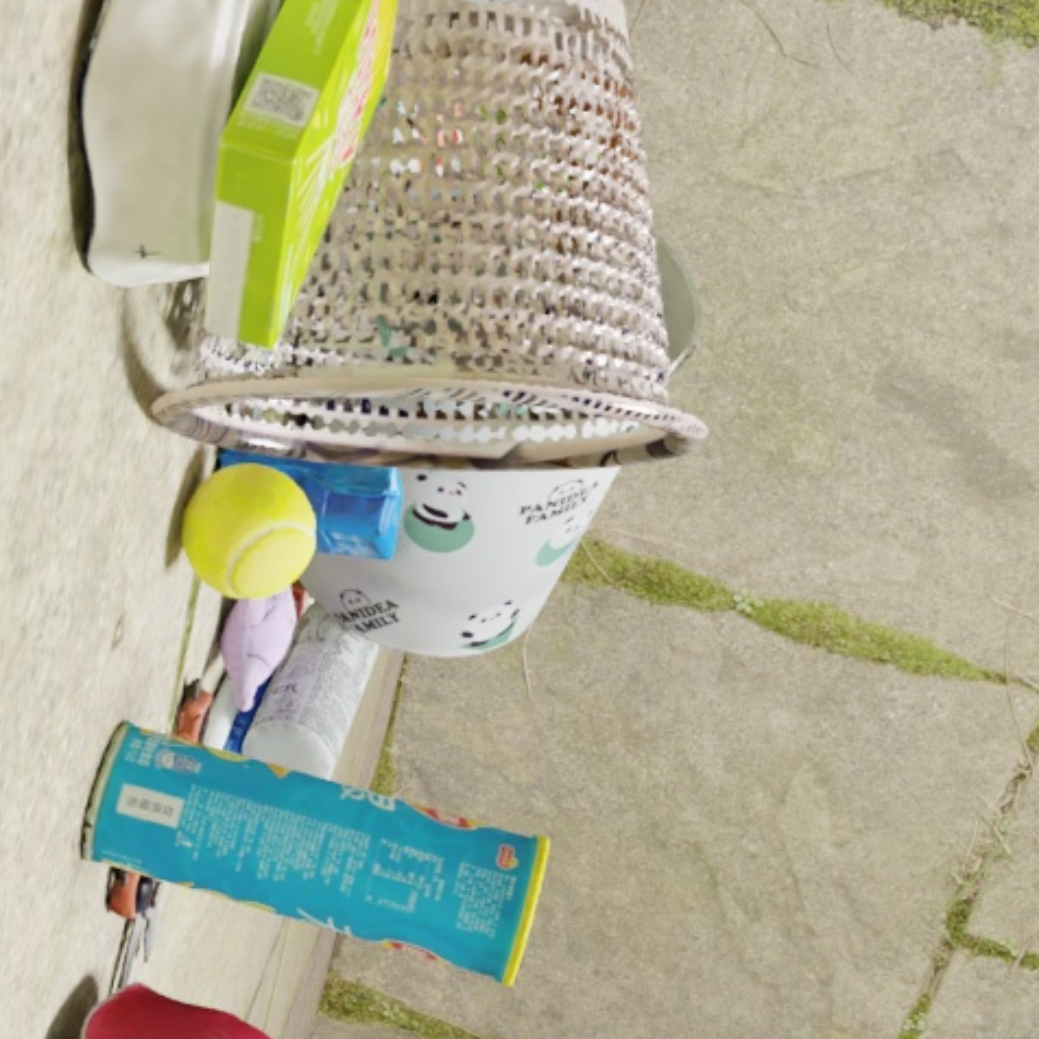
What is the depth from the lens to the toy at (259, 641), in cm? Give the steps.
Opposite edges: (289, 587), (244, 712)
True size across the view ~ 8.0 cm
Size in pixels = sqrt((289 - 244)**2 + (712 - 587)**2) = 133 px
Focal length ~ 2000 px
Distance from the camera = focal length * true size / size in pixels = 2000 * 8.0 / 133 = 120.3 cm
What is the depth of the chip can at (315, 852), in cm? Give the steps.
Opposite edges: (89, 793), (532, 917)
True size across the view ~ 21.7 cm
Size in pixels = sqrt((532 - 89)**2 + (917 - 793)**2) = 460 px
Distance from the camera = focal length * true size / size in pixels = 2000 * 21.7 / 460 = 94.3 cm
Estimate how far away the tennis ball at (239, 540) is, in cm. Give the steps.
Opposite edges: (180, 533), (316, 533)
True size across the view ~ 6.6 cm
Size in pixels = 316 - 180 = 136 px
Distance from the camera = focal length * true size / size in pixels = 2000 * 6.6 / 136 = 97.1 cm
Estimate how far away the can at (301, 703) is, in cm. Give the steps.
Opposite edges: (337, 621), (280, 767)
True size across the view ~ 10.0 cm
Size in pixels = sqrt((337 - 280)**2 + (767 - 621)**2) = 157 px
Distance from the camera = focal length * true size / size in pixels = 2000 * 10.0 / 157 = 127.4 cm
